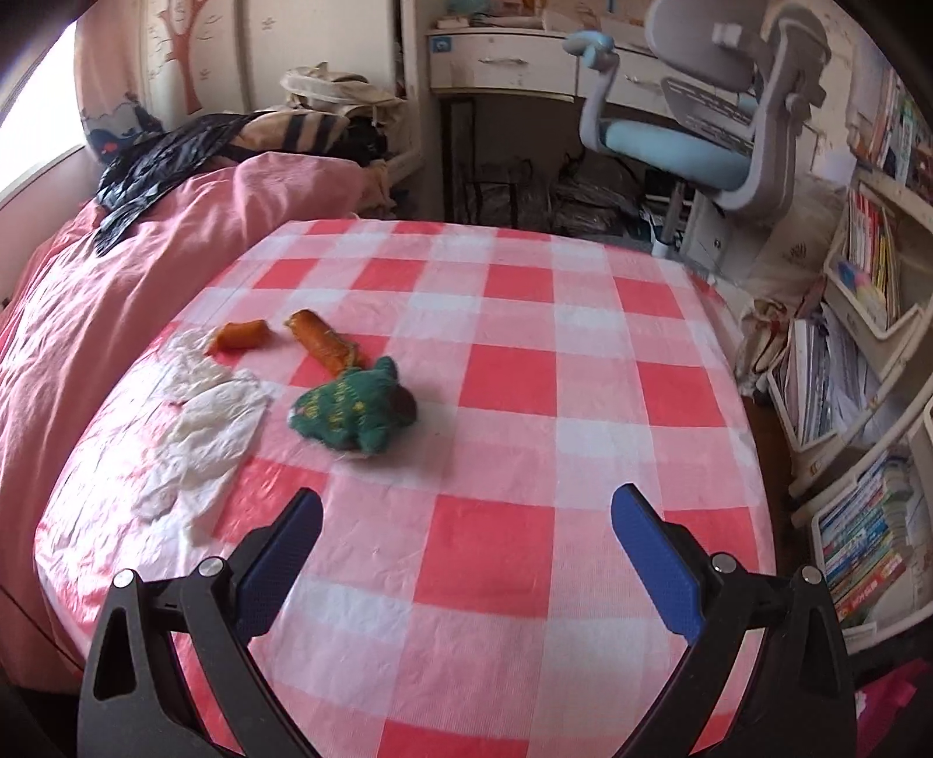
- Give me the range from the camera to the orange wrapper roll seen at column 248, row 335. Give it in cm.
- 22.9 centimetres from the camera.
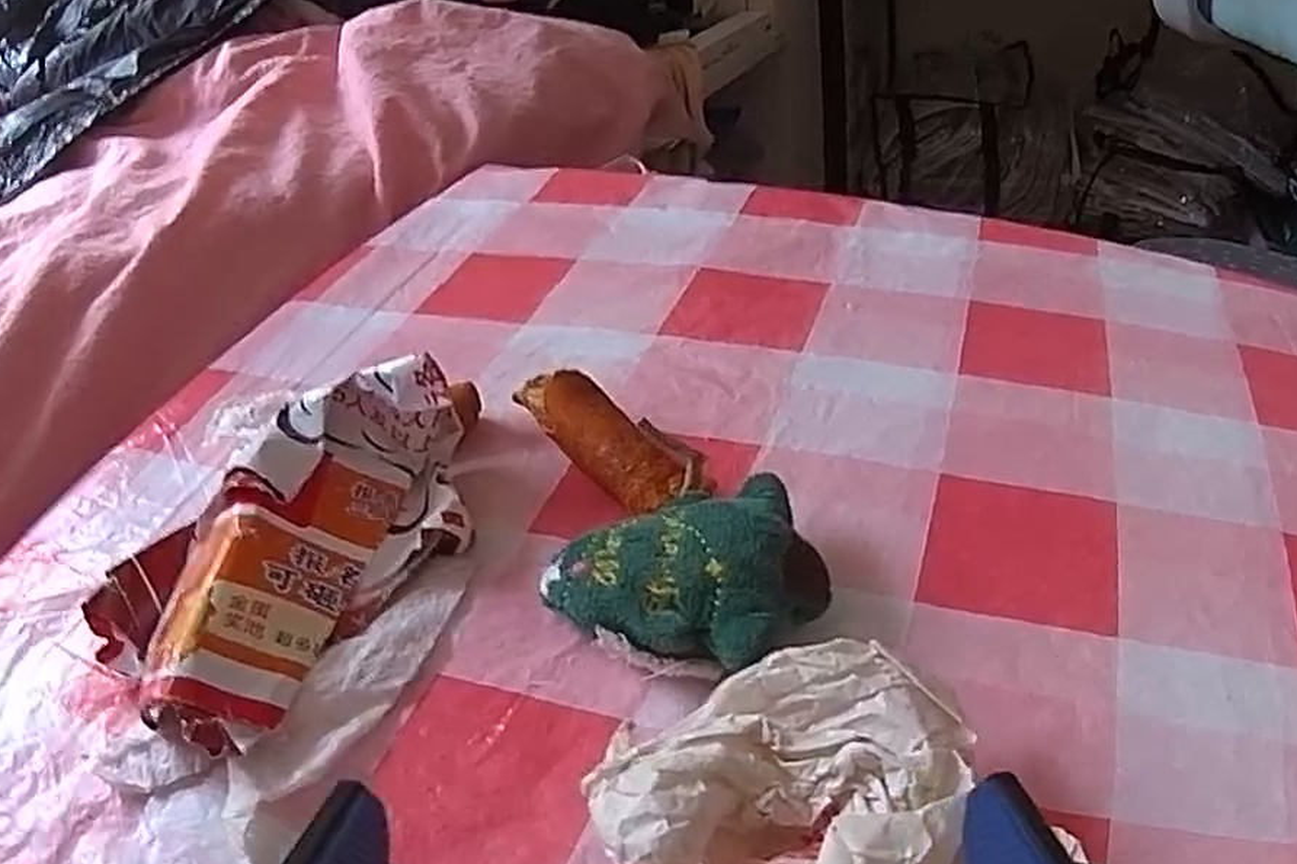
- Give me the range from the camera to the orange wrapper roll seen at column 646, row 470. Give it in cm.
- 25.2 centimetres from the camera.
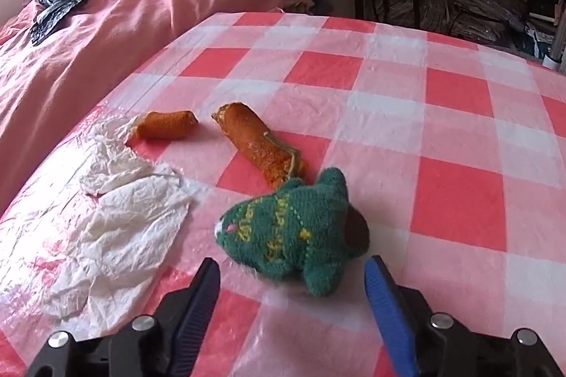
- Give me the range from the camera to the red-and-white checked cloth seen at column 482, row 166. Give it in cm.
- 15.8 centimetres from the camera.
